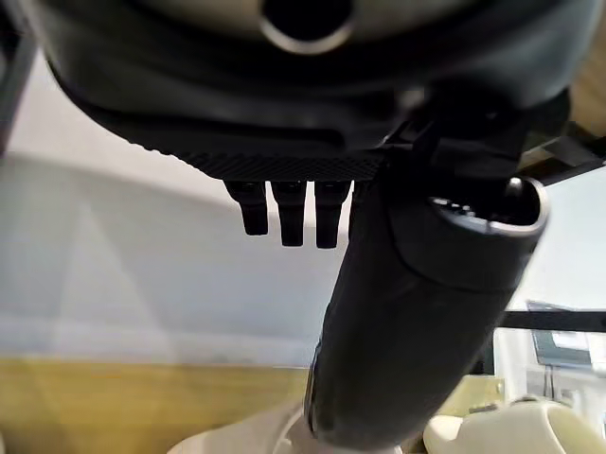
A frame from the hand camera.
Prompt: How far off is point (x=401, y=370) from whoever took this picture?
(A) 35 centimetres
(B) 16 centimetres
(C) 3 centimetres
(D) 7 centimetres
Response: D

Prompt: Tell me how far it is between point (x=397, y=307) and point (x=403, y=430).
Response: 5 centimetres.

Prompt: Estimate depth: point (x=311, y=45).
(A) 4 centimetres
(B) 2 centimetres
Response: A

Prompt: Estimate the distance from the camera to point (x=403, y=430).
(A) 5 centimetres
(B) 9 centimetres
Response: B

Prompt: Is the gap between the camera and point (x=502, y=68) smaller than 2 centimetres?
(A) No
(B) Yes
Response: A

